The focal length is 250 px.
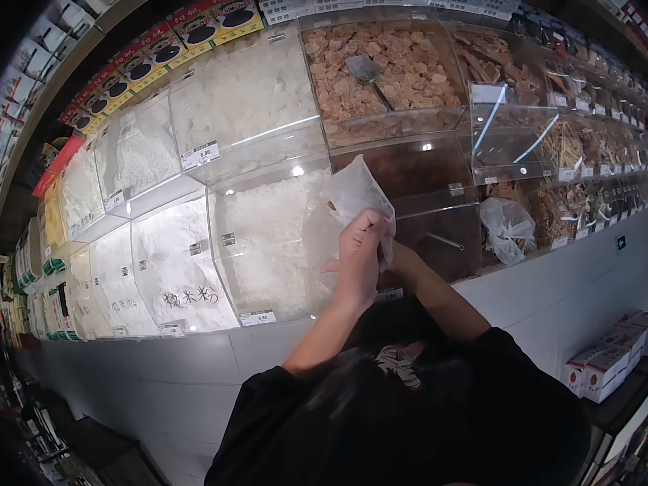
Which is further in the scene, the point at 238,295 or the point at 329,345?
the point at 238,295

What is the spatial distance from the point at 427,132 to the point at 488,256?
1.434 feet

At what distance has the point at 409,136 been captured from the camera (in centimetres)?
57.9

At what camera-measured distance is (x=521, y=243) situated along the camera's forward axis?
0.611 meters

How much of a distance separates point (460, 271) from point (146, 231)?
0.982 metres

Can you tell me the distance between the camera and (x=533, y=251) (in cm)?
67.5

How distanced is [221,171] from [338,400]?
0.574 metres

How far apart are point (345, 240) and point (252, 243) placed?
45.3 centimetres

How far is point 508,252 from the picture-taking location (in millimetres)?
553

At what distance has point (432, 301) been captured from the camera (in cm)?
37.6

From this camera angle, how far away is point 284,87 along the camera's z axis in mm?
491

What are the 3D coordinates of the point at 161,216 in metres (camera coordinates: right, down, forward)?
(-0.513, -0.086, 0.665)

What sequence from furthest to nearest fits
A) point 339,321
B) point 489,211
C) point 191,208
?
point 191,208 → point 489,211 → point 339,321

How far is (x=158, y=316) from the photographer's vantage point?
655mm

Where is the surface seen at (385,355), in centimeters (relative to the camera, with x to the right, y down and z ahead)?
(8.5, 15.9, 32.1)

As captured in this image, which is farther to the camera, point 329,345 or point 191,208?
point 191,208

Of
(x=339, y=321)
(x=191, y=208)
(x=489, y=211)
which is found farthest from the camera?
(x=191, y=208)

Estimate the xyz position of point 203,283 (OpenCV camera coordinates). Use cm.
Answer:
(-32.5, 10.7, 61.4)

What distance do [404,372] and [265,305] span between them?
1.531 ft

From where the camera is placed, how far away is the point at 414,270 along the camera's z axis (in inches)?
15.01

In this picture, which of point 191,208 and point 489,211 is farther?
point 191,208

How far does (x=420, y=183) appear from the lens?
593mm

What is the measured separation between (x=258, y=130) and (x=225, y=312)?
0.471m
